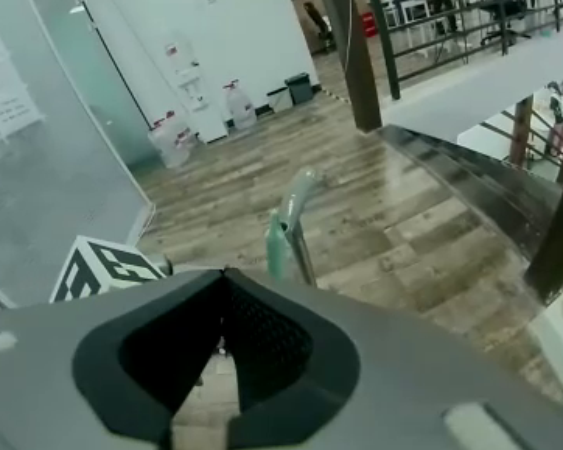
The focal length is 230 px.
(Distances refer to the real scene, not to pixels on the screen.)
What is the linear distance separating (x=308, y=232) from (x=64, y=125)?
62.08 inches

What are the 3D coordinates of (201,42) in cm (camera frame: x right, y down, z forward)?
(-78.5, -190.2, 187.9)

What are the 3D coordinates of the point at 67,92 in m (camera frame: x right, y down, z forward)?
(-1.397, -0.796, 0.963)

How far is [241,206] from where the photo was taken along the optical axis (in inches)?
58.68

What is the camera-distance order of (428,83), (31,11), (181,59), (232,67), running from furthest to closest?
(232,67) > (181,59) > (428,83) > (31,11)

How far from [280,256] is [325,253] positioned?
2.765 feet

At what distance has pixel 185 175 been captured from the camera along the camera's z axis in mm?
2076

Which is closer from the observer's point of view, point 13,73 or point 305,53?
point 13,73

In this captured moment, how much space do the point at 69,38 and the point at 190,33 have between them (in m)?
1.258

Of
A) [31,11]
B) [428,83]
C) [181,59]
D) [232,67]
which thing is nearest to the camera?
[31,11]

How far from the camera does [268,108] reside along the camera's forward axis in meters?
2.551

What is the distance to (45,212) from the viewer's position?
832mm

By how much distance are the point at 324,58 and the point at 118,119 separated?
3.920 meters

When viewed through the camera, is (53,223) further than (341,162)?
No

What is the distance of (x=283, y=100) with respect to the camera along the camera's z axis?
2.440 meters

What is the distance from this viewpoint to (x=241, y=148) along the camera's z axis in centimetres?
210.3

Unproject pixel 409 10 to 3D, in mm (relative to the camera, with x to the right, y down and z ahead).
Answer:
(1894, -2570, 2178)

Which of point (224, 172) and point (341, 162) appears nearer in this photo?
point (341, 162)

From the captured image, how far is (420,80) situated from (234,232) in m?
1.960

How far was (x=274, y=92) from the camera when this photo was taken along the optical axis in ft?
7.861

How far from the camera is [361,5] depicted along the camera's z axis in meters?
3.663

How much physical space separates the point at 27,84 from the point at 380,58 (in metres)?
3.813

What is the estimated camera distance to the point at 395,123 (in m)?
1.576
